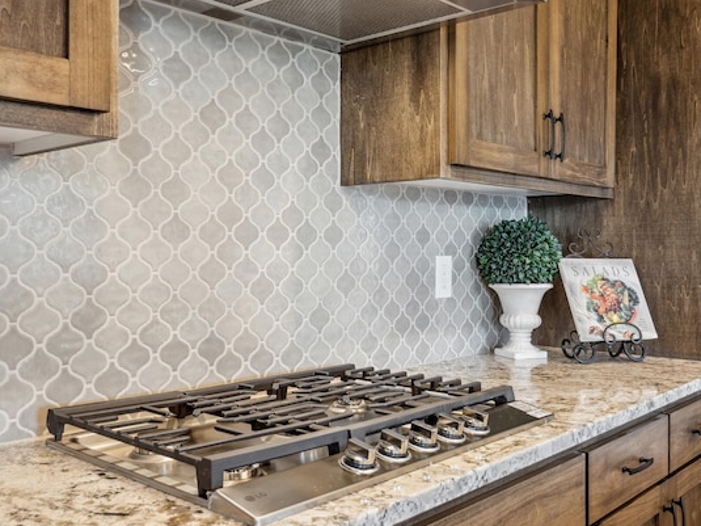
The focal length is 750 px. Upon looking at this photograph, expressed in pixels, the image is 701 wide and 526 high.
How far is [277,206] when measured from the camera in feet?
5.96

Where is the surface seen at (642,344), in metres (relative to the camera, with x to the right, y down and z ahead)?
(0.91, 0.25, 2.35)

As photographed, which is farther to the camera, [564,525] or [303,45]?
[303,45]

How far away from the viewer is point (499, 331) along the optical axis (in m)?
2.60

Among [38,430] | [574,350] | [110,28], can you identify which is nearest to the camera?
[110,28]

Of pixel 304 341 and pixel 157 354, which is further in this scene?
pixel 304 341

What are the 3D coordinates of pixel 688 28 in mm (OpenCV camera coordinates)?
(1078, -748, 2418)

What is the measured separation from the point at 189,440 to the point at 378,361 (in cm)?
96

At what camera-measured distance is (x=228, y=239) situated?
170cm

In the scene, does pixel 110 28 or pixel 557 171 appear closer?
pixel 110 28

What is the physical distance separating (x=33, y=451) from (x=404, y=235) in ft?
4.02

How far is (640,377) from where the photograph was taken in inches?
80.8

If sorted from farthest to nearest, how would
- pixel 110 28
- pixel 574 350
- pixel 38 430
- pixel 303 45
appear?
1. pixel 574 350
2. pixel 303 45
3. pixel 38 430
4. pixel 110 28

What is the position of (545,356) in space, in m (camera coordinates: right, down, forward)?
(0.61, 0.29, 2.35)

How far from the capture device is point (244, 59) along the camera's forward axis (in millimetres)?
1737

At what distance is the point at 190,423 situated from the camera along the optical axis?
1.39 m

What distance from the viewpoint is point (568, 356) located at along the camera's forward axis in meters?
2.38

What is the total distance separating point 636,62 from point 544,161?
68 centimetres

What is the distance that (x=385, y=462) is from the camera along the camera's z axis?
3.76 feet

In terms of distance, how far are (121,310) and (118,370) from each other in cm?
12

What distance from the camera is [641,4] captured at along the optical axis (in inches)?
98.4

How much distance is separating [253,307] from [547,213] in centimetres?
136

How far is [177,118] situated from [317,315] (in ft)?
2.05
